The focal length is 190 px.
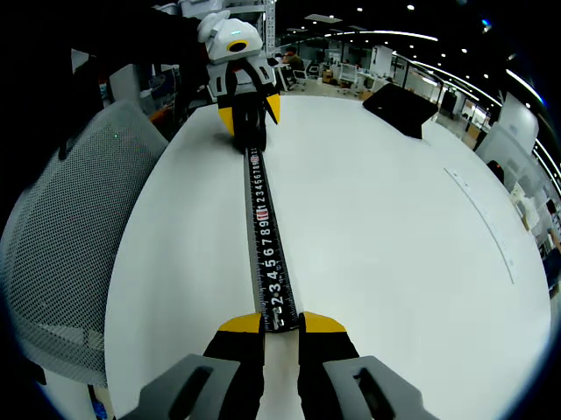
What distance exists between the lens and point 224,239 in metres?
0.170

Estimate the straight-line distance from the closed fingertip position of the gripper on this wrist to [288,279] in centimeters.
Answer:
2.1

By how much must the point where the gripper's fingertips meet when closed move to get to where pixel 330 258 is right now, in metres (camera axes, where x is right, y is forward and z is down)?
(0.038, 0.031, -0.030)

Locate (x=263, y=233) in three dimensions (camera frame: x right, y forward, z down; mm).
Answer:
(-17, 160, 10)

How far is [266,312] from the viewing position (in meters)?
0.114

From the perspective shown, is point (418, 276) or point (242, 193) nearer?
point (418, 276)

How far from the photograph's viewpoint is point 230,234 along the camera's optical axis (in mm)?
174

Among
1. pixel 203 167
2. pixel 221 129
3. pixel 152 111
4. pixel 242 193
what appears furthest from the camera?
pixel 152 111

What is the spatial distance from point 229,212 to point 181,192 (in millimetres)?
83

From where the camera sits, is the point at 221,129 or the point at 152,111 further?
the point at 152,111

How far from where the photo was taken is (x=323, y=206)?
19.3 cm

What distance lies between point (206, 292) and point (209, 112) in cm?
50.2

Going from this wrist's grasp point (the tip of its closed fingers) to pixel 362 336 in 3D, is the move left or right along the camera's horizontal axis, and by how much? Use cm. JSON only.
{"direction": "right", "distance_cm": 5.6}

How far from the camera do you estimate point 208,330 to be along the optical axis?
0.385 feet

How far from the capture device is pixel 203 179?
0.227 metres

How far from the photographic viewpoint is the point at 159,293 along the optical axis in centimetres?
13.3

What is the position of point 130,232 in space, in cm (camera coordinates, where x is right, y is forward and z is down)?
(-19.0, 17.4, 1.3)

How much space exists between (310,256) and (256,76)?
10.52 inches

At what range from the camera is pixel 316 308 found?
12.9 centimetres

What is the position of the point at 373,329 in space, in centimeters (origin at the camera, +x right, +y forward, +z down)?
(7.1, 11.5, 8.4)

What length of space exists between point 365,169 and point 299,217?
13.3 cm

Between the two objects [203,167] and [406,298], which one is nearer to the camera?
[406,298]

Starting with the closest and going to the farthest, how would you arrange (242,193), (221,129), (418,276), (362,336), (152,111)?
(362,336), (418,276), (242,193), (221,129), (152,111)

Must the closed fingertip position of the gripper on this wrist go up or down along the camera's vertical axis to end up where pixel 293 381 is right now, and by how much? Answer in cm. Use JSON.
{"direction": "down", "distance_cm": 4.9}

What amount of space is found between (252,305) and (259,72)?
1.002 ft

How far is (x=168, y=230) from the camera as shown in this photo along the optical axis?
0.176 metres

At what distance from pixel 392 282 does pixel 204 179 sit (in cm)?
24.4
